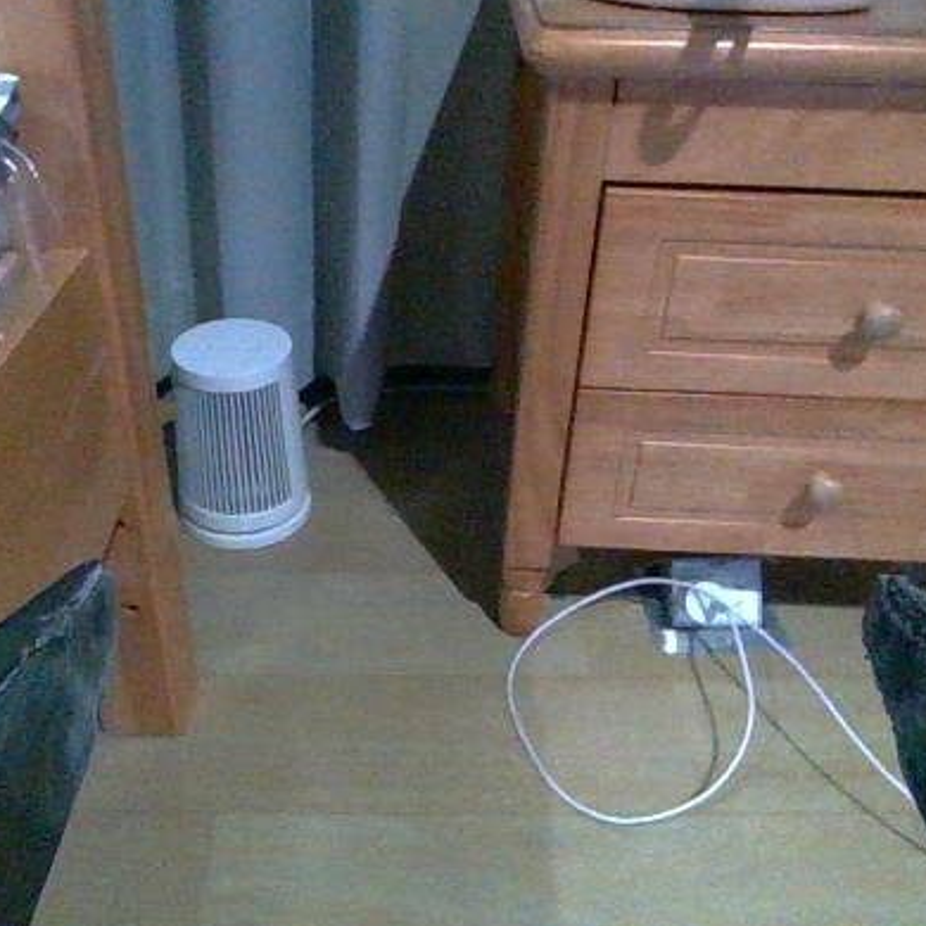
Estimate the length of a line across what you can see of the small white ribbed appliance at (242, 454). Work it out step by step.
Physical span ≈ 23.0 cm
Edge pixels: (235, 318), (247, 546)
Span in pixels = √((247 − 235)² + (546 − 318)²) = 228 px
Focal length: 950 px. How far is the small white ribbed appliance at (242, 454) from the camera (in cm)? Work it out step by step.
Distance from the camera = focal length × physical span ÷ span in pixels = 950 × 23.0 ÷ 228 = 95.8 cm
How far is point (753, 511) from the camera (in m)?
0.73
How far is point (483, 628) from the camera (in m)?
0.86
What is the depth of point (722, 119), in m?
0.58
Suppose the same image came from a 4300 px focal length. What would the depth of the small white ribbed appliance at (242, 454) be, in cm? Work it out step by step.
Distance from the camera = focal length × physical span ÷ span in pixels = 4300 × 23.0 ÷ 228 = 433.8 cm
